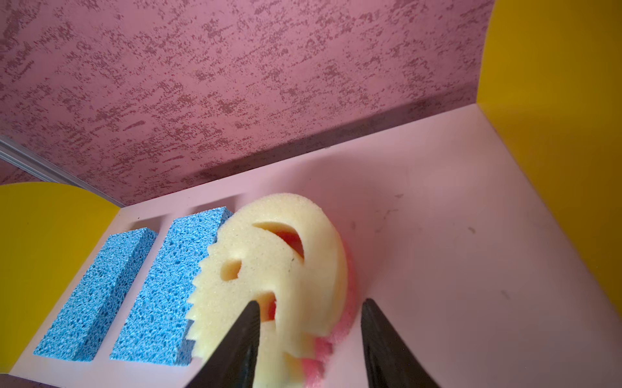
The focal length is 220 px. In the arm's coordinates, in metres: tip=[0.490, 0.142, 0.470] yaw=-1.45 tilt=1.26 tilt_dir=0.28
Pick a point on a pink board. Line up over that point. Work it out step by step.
Pink board: at (471, 271)
Where the gripper would land: (312, 318)
Offset right in the image ~ 0.076 m
Offset up in the image ~ 0.022 m
Image right, in the arm's axes = (cos(yaw), sin(yaw)) = (cos(-1.45), sin(-1.45)) = (0.121, -0.993)
Image up, in the arm's axes = (-sin(yaw), cos(yaw)) = (0.993, 0.121)
Move = offset right * image right + offset up * image up = 0.076 * (0.121, -0.993) + 0.022 * (0.993, 0.121) = (0.031, -0.073) m
Target = tip + move = (0.490, 0.142) + (0.031, -0.073) = (0.521, 0.069) m
Distance to move = sqrt(0.031**2 + (-0.073)**2) = 0.079 m
Already lined up (within 0.02 m)? 0.079 >= 0.02, so no
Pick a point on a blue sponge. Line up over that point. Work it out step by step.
Blue sponge: at (72, 340)
Where the gripper would land: (312, 318)
Offset right in the image ~ -0.247 m
Offset up in the image ~ 0.016 m (measured parallel to the ground, though from here the point appears below the landing spot)
Image right, in the arm's axes = (cos(yaw), sin(yaw)) = (cos(-1.45), sin(-1.45)) = (0.121, -0.993)
Image up, in the arm's axes = (-sin(yaw), cos(yaw)) = (0.993, 0.121)
Move = offset right * image right + offset up * image up = -0.247 * (0.121, -0.993) + 0.016 * (0.993, 0.121) = (-0.014, 0.247) m
Target = tip + move = (0.490, 0.142) + (-0.014, 0.247) = (0.476, 0.389) m
Distance to move = sqrt((-0.014)**2 + 0.247**2) = 0.247 m
Already lined up (within 0.02 m)? 0.247 >= 0.02, so no
